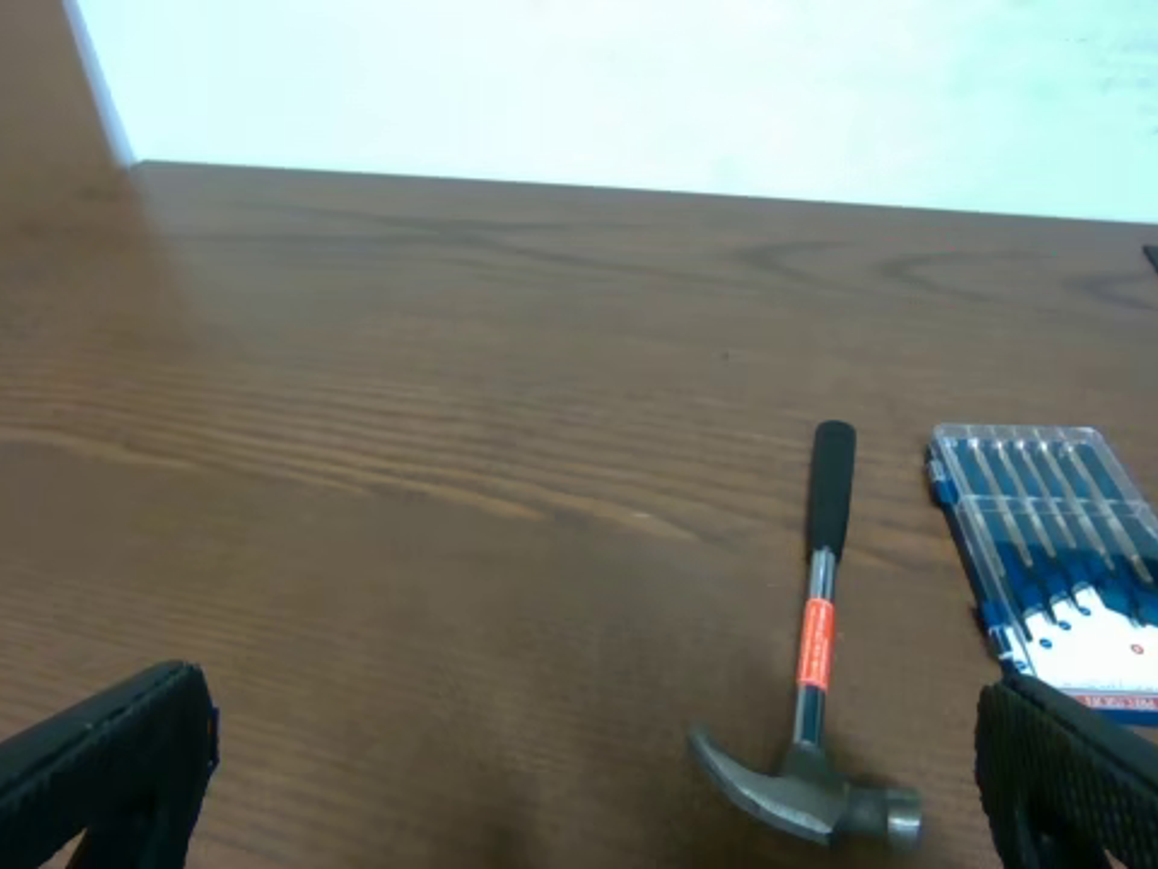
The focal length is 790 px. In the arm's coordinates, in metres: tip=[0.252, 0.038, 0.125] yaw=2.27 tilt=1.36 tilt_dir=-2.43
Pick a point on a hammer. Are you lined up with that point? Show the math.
Hammer: at (804, 800)
Spot straight below the gripper: below the image
Offset right in the image ≈ 0.055 m
Offset up in the image ≈ 0.051 m
Image right, in the arm's axes = (cos(yaw), sin(yaw)) = (cos(2.27), sin(2.27)) = (-0.644, 0.765)
Image up, in the arm's axes = (-sin(yaw), cos(yaw)) = (-0.765, -0.644)
Move = offset right · image right + offset up · image up = 0.055 · (-0.644, 0.765) + 0.051 · (-0.765, -0.644) = (-0.074, 0.009) m
New position = tip + move = (0.252, 0.038) + (-0.074, 0.009) = (0.178, 0.047) m
Distance to move = √((-0.074)² + 0.009²) = 0.075 m
Lined up (within 0.02 m)? 0.075 ≥ 0.02, so no
